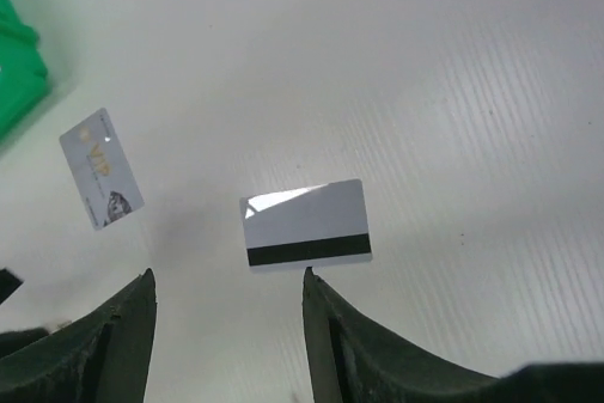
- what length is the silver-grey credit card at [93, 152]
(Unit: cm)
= 8.4
